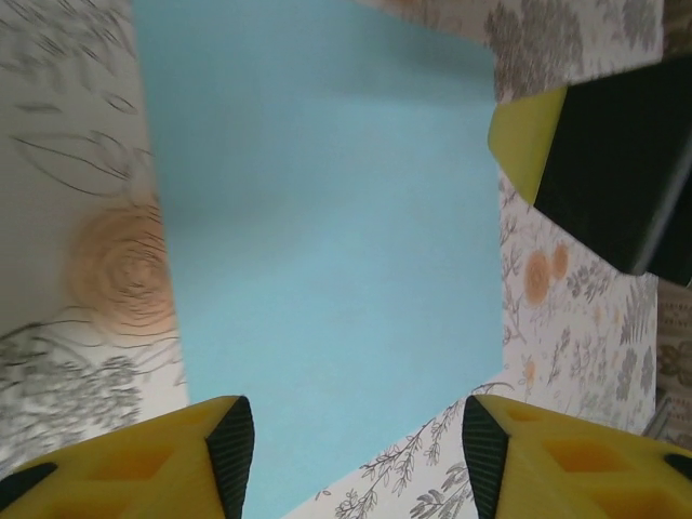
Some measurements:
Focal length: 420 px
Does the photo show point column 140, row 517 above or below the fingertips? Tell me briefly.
Point column 140, row 517 appears below the fingertips in the photo.
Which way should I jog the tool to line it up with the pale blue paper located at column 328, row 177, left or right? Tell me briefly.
Left, as far as I can tell.
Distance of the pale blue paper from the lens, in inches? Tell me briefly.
6.6 inches from the camera.
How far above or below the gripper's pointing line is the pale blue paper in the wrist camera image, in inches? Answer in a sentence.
Jog 1.1 inches up.
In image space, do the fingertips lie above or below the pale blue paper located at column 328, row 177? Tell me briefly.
In the picture, the fingertips are below the pale blue paper located at column 328, row 177.
